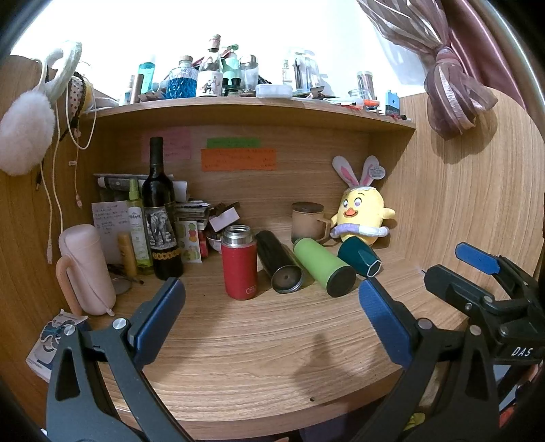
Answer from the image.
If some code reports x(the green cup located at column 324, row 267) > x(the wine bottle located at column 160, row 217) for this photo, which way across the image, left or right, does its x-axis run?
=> Right.
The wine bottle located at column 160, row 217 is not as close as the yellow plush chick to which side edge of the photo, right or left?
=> Right.
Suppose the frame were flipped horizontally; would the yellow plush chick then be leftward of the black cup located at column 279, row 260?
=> Yes.
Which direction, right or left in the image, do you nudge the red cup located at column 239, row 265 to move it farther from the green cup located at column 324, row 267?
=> Left.
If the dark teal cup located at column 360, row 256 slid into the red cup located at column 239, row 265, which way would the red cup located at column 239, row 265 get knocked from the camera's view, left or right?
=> Left.
